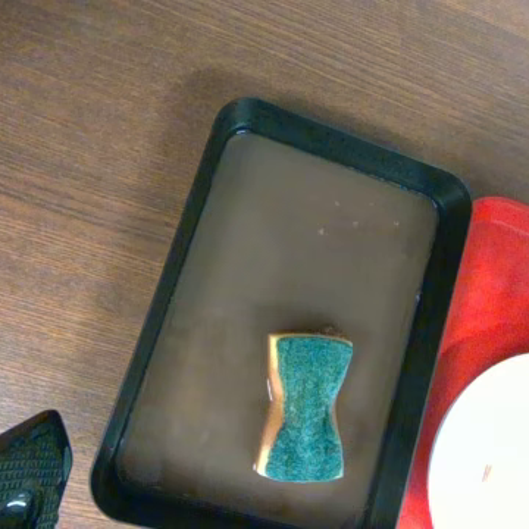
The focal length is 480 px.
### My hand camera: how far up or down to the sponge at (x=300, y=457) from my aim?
16.8 centimetres down

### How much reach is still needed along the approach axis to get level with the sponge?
14.5 centimetres

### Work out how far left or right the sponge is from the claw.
0.4 centimetres to the left

